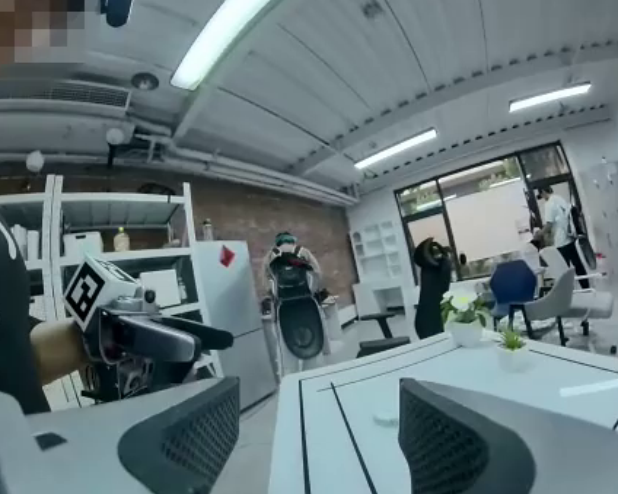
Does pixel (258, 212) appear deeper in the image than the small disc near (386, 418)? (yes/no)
yes
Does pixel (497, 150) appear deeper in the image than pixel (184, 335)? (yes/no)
yes
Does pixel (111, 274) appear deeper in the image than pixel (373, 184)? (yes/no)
no
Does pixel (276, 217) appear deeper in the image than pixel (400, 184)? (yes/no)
no
